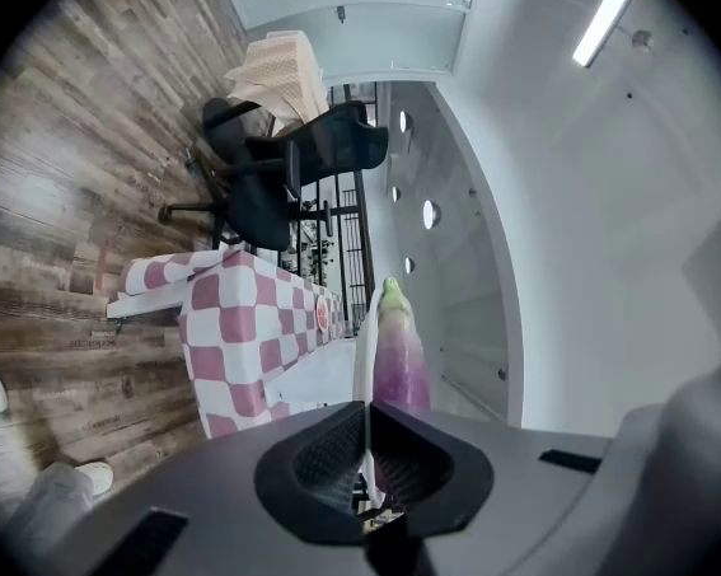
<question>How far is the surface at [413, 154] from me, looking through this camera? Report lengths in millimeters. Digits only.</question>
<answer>4535</answer>
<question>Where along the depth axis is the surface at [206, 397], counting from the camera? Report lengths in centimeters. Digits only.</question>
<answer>26.6</answer>
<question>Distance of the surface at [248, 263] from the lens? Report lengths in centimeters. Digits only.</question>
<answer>32.2</answer>
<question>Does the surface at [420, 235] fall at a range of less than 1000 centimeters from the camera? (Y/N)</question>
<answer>Y</answer>
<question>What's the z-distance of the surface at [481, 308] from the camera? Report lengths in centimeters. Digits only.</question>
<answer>330.0</answer>
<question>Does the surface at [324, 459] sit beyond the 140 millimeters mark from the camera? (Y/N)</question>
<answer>N</answer>
